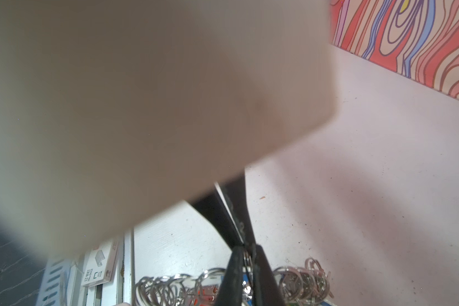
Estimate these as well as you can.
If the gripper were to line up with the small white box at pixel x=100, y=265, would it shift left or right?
Left

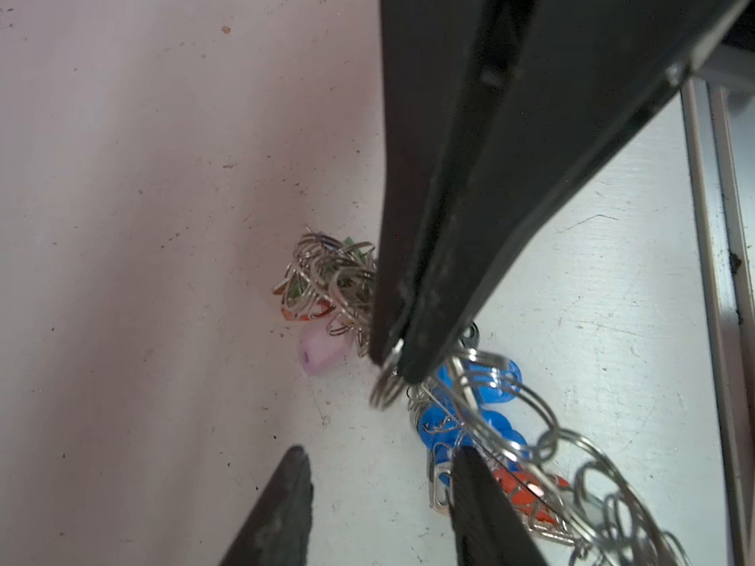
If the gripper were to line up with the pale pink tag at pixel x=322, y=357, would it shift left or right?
Left

